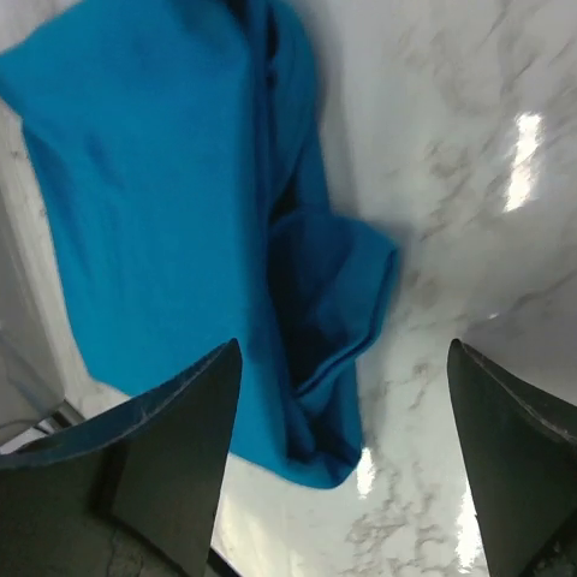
Sideways adjustment for the blue cloth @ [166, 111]? Use centimeters.
Answer:
Left by 6.3 centimeters.
How far is it, along the gripper's heading, from the fingertips to the blue cloth? Use centimeters.
Answer:
7.6 centimeters.
